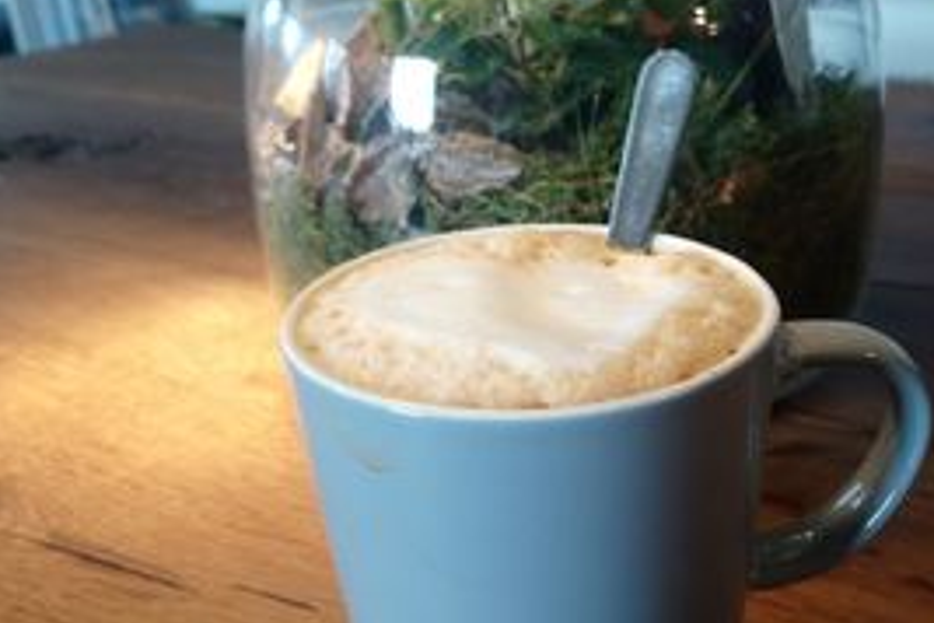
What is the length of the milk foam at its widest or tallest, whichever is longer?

~8.0 cm.

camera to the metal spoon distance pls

~28.4 cm.

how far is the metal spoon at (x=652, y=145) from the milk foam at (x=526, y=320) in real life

~5.2 cm.

